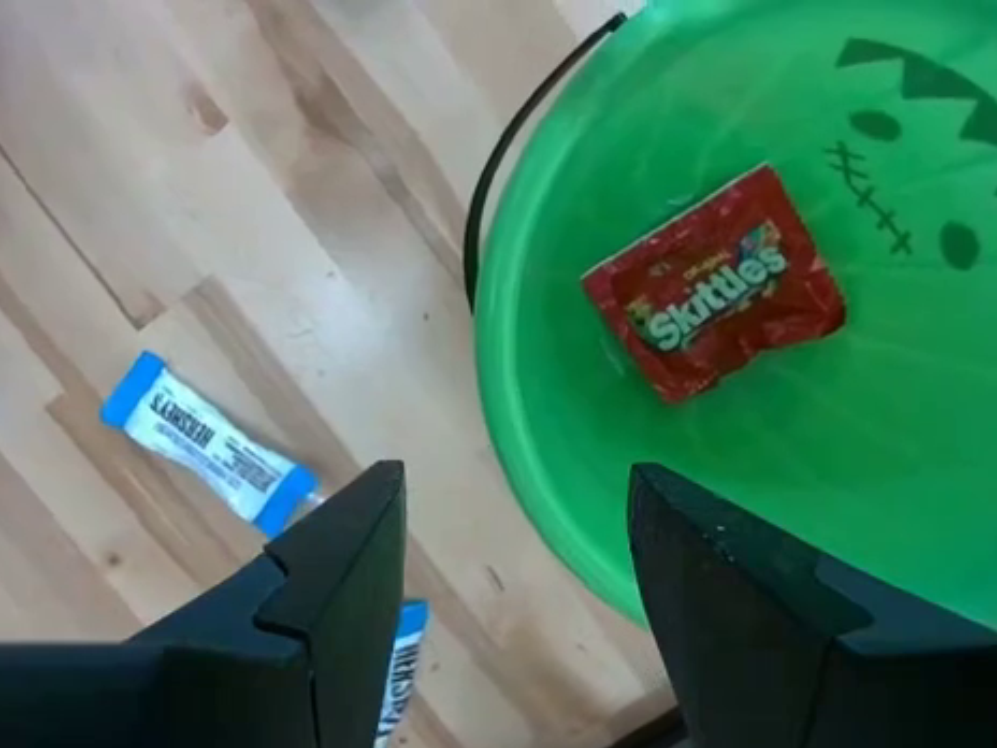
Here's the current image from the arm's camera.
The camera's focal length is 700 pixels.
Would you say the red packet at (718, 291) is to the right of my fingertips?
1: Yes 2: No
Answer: 1
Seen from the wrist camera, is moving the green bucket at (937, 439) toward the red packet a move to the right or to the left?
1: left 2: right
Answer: 1
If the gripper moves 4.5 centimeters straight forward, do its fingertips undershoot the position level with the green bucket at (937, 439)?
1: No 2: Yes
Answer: 2
